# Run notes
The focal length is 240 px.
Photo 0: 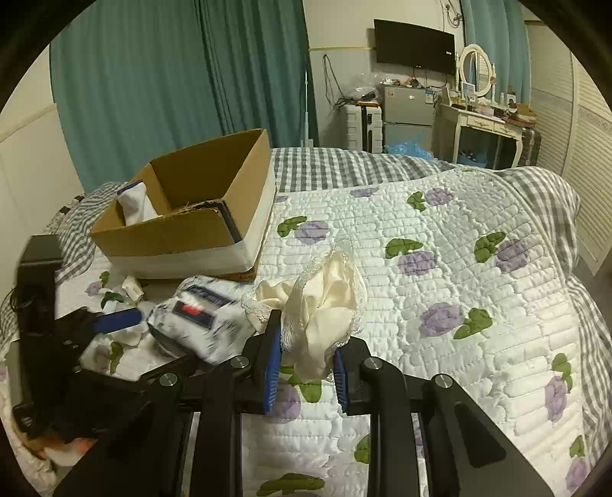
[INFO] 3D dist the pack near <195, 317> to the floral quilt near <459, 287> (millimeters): 247
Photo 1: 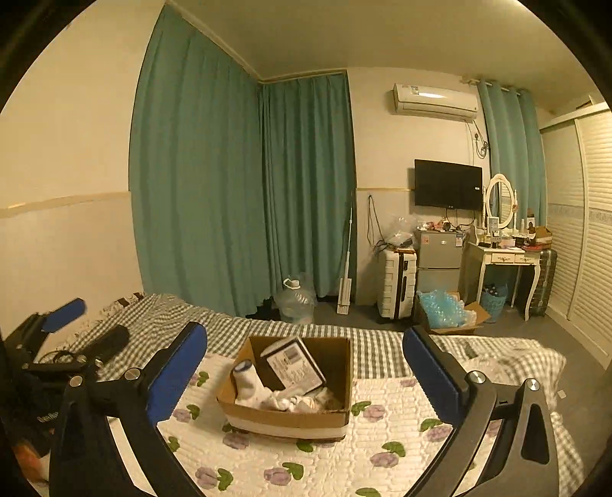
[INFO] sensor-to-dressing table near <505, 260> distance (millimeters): 1466
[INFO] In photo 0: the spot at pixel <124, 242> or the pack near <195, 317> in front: pack near <195, 317>
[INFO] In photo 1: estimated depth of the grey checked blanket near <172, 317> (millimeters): 723
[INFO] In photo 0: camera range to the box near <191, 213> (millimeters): 187
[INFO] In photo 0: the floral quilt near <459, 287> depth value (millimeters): 203
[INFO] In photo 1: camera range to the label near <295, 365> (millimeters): 408
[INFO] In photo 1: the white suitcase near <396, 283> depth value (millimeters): 1787
